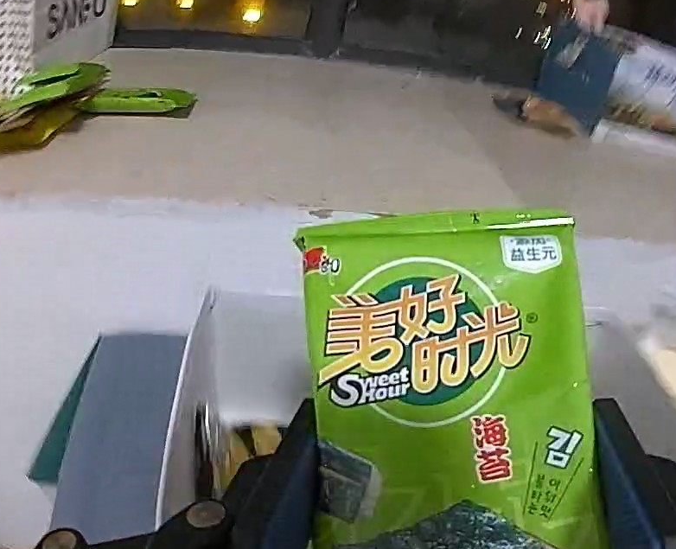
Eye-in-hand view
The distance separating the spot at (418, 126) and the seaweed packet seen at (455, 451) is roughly 21.7 inches.
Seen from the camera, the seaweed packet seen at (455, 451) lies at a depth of 3.9 inches.
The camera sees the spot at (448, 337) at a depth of 4.1 inches.
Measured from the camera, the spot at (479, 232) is 4.1 inches away.
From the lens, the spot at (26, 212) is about 14.9 inches away.
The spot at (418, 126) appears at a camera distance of 23.7 inches.
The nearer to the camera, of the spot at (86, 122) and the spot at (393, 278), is the spot at (393, 278).
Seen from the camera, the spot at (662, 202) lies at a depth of 20.8 inches.
